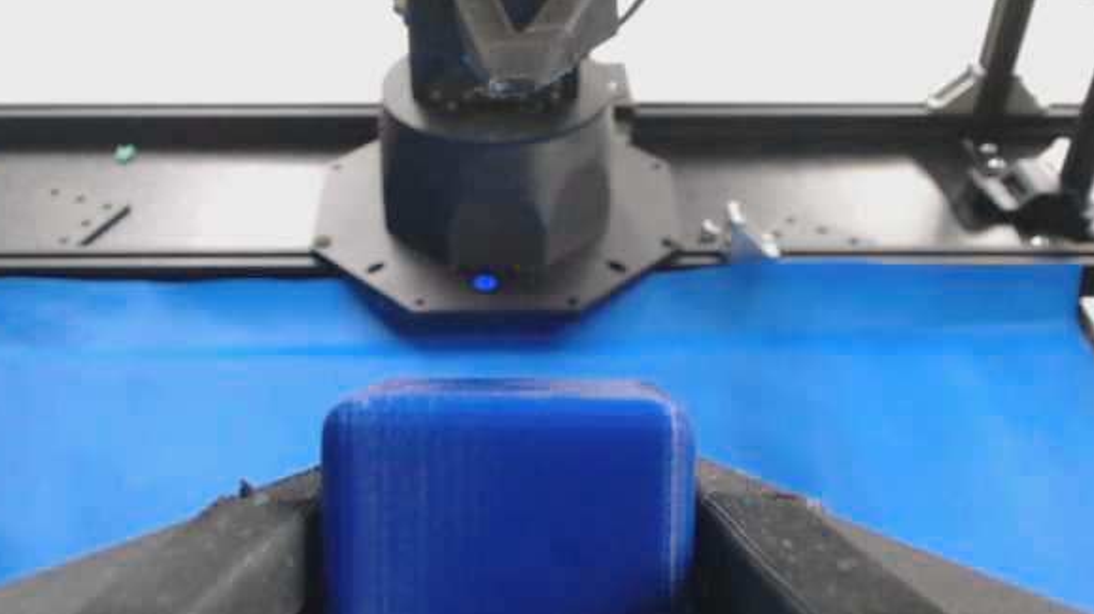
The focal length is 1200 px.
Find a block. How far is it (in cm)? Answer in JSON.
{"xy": [507, 569], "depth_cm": 13.6}
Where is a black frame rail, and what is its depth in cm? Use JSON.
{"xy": [142, 131], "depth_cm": 76.9}
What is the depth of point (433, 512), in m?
0.135
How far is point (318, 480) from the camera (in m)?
0.150
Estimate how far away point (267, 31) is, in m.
0.892
